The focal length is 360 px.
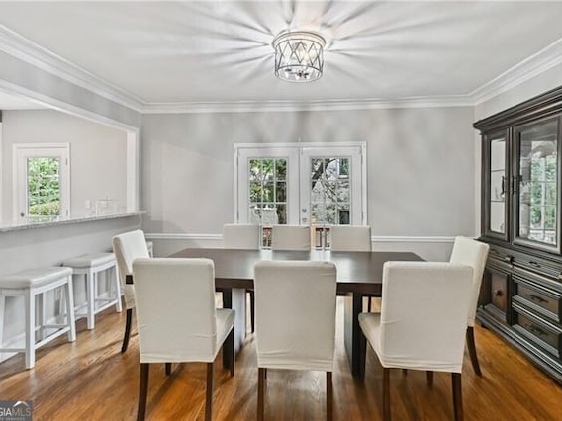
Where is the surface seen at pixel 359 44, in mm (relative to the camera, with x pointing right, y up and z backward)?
(616, 1297, -2842)

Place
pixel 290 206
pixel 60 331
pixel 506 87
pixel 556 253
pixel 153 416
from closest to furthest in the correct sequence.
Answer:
pixel 153 416, pixel 556 253, pixel 60 331, pixel 506 87, pixel 290 206

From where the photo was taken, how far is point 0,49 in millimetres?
2801

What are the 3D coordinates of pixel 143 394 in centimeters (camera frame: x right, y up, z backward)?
(-77, -104, -207)

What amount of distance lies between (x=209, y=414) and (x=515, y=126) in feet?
10.7

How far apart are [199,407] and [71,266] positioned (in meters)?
2.09

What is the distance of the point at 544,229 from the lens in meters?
2.85

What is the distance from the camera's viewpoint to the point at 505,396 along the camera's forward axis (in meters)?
2.35

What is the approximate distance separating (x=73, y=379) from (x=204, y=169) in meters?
2.90

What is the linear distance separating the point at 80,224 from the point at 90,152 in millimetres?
1675

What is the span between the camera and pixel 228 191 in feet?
15.9

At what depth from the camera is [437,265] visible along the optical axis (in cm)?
189

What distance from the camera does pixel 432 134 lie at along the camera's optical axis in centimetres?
454

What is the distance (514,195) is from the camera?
321 centimetres

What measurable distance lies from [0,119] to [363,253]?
546 centimetres

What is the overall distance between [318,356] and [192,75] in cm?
292

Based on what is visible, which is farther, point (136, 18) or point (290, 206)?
point (290, 206)

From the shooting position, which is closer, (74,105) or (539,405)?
(539,405)

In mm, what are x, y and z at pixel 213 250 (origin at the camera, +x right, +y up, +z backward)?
(-624, -370, -3372)

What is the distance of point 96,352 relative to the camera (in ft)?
10.00

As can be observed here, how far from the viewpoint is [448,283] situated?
1889 mm

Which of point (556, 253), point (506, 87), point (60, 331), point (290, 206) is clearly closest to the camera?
point (556, 253)
